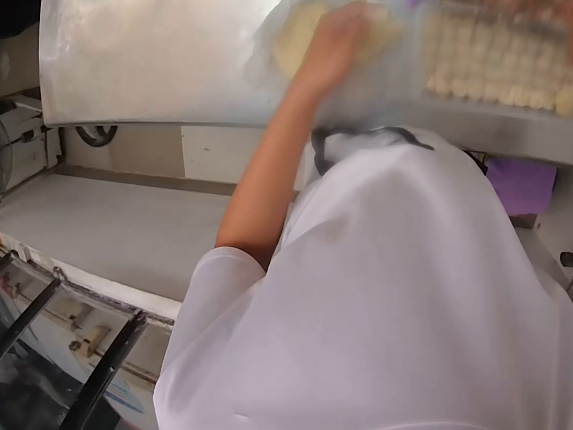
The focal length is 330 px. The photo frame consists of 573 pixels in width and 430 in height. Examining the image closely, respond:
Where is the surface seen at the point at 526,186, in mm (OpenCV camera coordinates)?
(834, -98, 922)

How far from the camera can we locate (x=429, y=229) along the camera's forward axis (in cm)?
25.2

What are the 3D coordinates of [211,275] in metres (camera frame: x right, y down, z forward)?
(-0.081, 0.063, 0.341)

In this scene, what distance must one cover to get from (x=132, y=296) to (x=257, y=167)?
95.1 cm

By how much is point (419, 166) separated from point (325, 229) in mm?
139

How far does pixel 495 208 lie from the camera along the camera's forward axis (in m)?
0.256

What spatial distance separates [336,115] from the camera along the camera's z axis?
545 mm

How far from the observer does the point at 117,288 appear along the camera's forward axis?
111.9 centimetres

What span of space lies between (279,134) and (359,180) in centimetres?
10.3

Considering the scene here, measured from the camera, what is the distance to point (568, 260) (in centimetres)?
78.0

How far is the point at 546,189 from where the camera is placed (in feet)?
2.898

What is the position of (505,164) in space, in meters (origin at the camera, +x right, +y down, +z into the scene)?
(0.725, -0.170, 0.907)

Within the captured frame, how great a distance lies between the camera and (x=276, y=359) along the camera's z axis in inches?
7.81

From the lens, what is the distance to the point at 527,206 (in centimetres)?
98.8

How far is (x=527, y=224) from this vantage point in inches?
50.70

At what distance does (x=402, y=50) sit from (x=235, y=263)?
1.309ft
